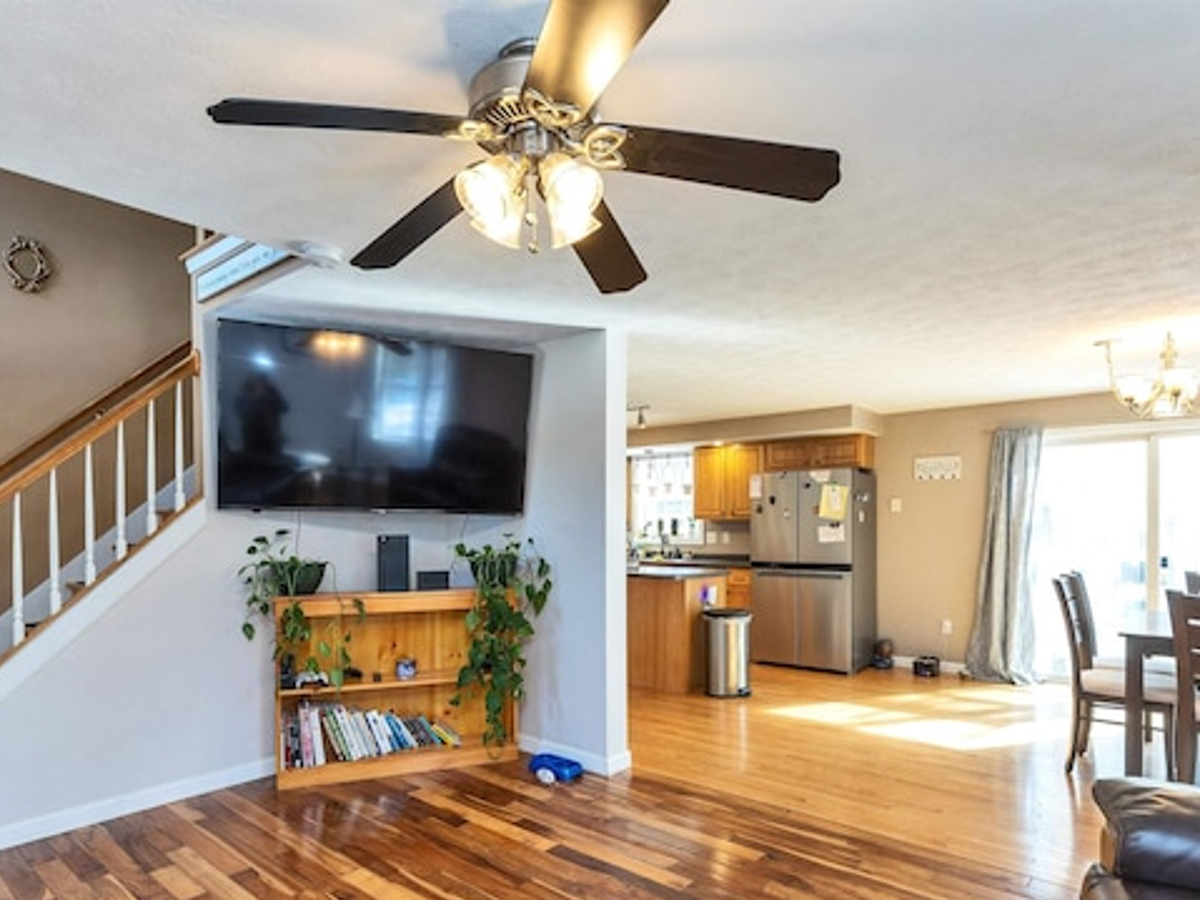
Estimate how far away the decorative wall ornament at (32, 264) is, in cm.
380.3
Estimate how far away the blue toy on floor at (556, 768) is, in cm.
349.0
